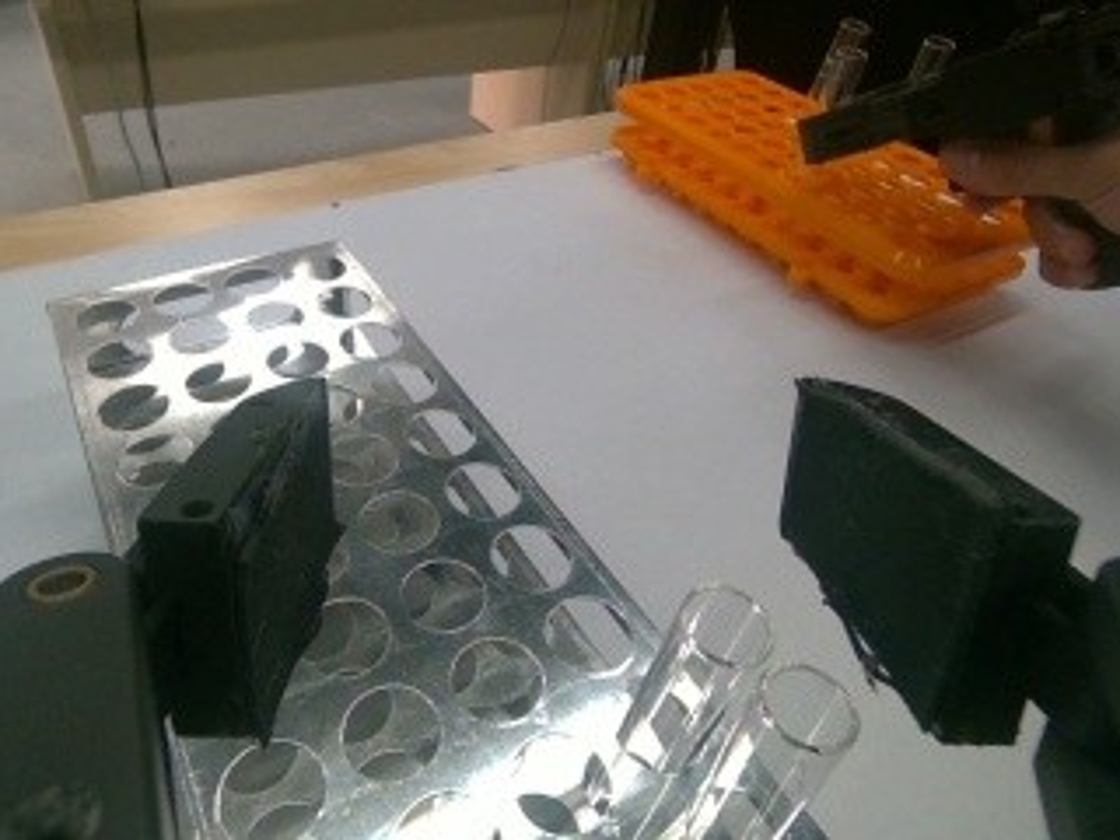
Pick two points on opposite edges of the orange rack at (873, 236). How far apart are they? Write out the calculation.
Real size ≈ 24.7 cm
Opposite edges: (618, 98), (994, 286)
Size in the image = √((994 - 618)² + (286 - 98)²) = 420 px
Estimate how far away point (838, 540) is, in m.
0.096
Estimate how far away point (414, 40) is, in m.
1.554
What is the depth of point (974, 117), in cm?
30.3
